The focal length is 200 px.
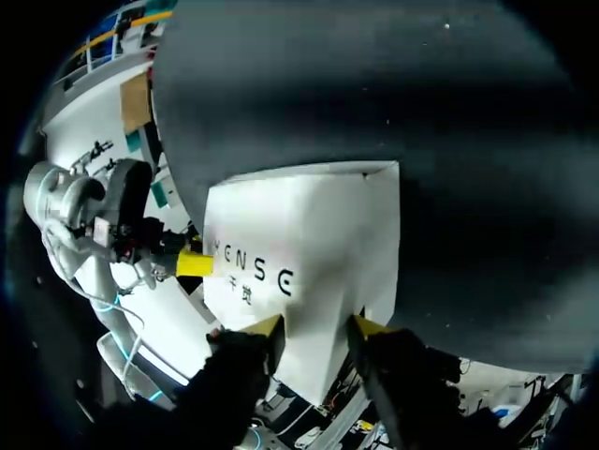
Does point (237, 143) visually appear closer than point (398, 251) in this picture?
No

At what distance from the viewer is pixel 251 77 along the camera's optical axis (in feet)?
0.431

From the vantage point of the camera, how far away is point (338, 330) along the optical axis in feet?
0.321

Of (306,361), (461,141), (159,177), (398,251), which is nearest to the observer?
(461,141)

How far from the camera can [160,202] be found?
1.949m

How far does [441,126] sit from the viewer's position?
76mm

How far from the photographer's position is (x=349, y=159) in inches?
4.99

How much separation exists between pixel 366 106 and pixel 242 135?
14.5 cm

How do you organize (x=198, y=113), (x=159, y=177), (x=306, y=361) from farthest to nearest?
(x=159, y=177)
(x=198, y=113)
(x=306, y=361)

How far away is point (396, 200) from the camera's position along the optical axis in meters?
0.115

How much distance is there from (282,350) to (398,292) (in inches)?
4.47

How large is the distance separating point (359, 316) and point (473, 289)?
9.5 centimetres

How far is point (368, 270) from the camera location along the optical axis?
103 mm

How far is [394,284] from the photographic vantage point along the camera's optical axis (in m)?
0.145

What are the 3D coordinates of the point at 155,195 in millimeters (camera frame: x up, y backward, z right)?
(575, -1878, -2025)

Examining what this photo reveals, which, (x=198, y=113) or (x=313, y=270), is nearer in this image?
(x=313, y=270)

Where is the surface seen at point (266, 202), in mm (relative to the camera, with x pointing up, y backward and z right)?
(26, -128, -31)

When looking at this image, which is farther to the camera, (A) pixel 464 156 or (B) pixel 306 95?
(B) pixel 306 95

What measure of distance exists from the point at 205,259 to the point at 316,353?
0.467ft

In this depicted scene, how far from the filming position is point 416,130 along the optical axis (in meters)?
0.087

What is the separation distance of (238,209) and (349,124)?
0.109 meters

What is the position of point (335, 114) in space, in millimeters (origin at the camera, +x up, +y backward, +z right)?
(85, -113, 15)

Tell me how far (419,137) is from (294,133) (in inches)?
3.87
